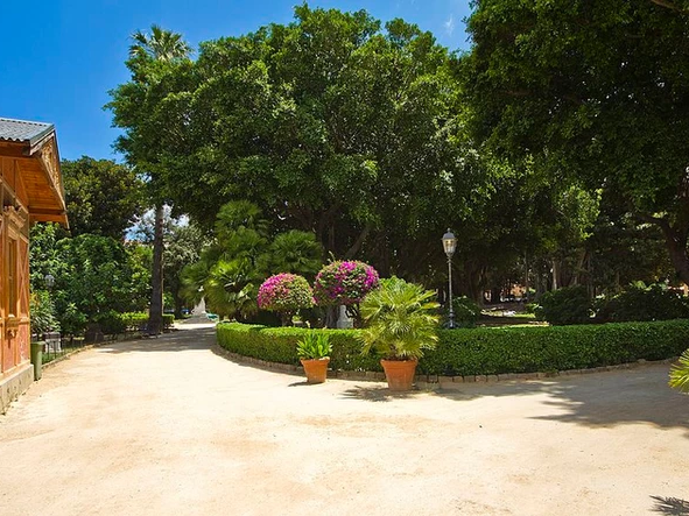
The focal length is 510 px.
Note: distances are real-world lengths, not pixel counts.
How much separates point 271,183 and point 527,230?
491 inches

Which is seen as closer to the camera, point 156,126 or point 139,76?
point 156,126

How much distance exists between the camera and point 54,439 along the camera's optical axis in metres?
7.21

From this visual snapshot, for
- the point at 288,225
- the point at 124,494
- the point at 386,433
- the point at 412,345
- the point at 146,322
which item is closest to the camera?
the point at 124,494

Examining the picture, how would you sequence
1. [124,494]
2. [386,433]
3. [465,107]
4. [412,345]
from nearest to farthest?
[124,494] < [386,433] < [412,345] < [465,107]

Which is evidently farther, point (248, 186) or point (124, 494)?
point (248, 186)

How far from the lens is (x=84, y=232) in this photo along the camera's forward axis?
32.6 metres

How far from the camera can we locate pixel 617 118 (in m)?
12.3

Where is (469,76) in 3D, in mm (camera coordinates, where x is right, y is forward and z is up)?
(3497, 14119, 5092)

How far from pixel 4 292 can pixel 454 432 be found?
879 cm

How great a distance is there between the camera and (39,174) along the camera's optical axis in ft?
36.5

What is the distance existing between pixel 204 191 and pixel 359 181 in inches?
265

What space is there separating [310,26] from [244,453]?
19422 millimetres

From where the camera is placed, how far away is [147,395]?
10.7m

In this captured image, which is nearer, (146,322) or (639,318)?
(639,318)

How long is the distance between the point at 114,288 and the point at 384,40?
56.1 feet

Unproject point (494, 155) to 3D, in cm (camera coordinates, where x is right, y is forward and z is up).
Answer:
(478, 1599, 326)

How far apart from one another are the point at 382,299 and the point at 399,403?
214 centimetres

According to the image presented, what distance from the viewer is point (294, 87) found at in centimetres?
2140

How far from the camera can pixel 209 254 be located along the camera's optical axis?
21.8 metres

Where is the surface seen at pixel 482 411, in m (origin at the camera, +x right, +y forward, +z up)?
(2.18, 7.96, -2.43)

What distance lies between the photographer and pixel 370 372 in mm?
11730

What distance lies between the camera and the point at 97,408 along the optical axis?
31.1 feet
